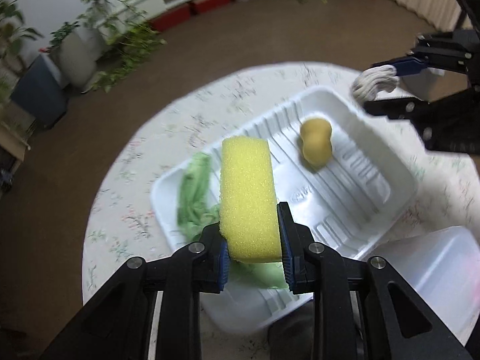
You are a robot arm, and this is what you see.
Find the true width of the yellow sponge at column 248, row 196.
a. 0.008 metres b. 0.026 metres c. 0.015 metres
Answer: b. 0.026 metres
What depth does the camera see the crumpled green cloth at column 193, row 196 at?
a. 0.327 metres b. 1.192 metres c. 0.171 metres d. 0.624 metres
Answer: c. 0.171 metres
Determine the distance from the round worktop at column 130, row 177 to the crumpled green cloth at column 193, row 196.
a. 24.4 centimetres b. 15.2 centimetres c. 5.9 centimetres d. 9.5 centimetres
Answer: b. 15.2 centimetres
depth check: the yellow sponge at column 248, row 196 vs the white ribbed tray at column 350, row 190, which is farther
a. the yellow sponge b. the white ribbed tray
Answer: b. the white ribbed tray
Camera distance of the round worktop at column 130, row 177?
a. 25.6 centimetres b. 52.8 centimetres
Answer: a. 25.6 centimetres
